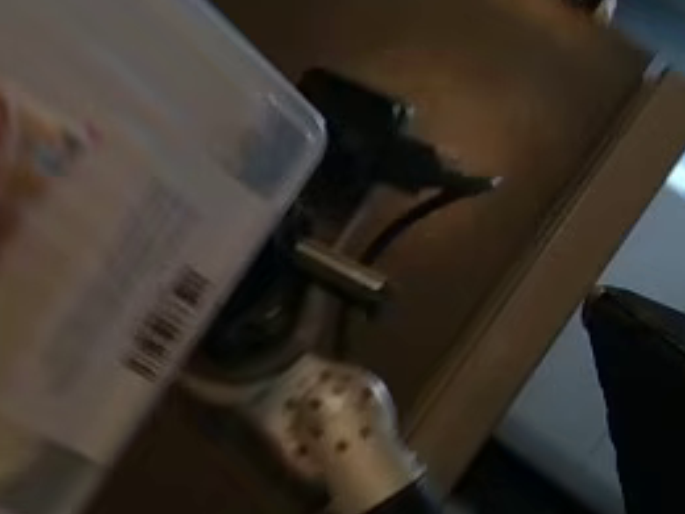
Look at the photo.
how far is the spot at pixel (607, 114) from the spot at pixel (356, 391) in real life
(Unit: cm) No need to be exact.
approximately 47 centimeters
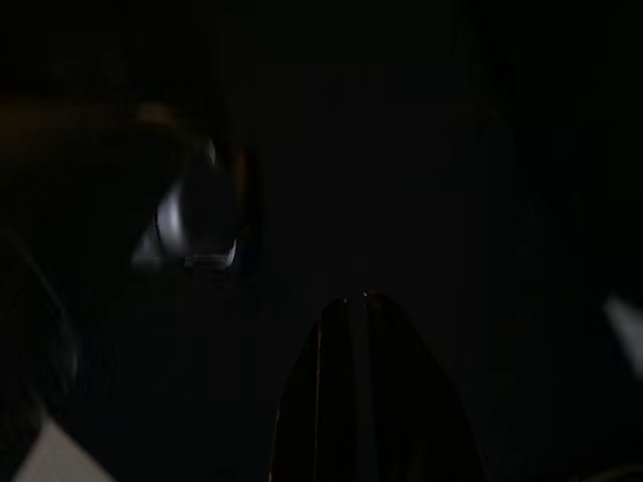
how far is the spot at pixel (218, 230) from the spot at pixel (212, 205) in real life
(Unit: cm) No need to be exact.
approximately 2 centimeters
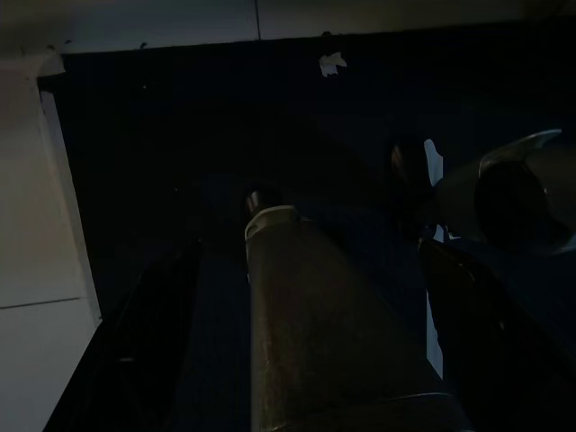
how far is the spot at pixel (260, 163) from the spot at pixel (210, 68) in real life
(Unit: cm) No need to be exact.
approximately 16 centimeters
